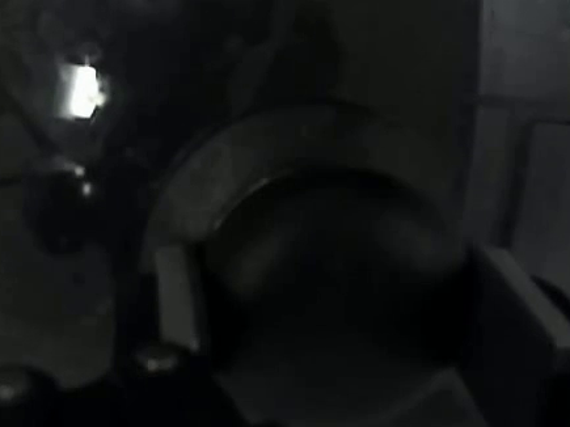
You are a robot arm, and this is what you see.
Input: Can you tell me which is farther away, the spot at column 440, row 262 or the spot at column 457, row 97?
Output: The spot at column 457, row 97.
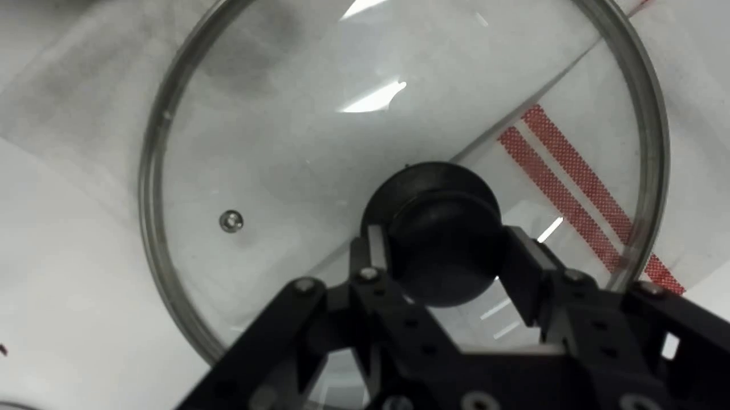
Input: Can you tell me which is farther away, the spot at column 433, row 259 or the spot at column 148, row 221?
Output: The spot at column 148, row 221.
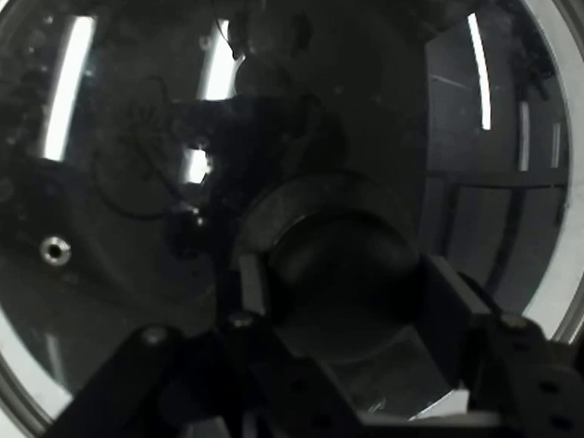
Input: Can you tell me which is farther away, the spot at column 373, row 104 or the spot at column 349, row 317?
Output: The spot at column 373, row 104.
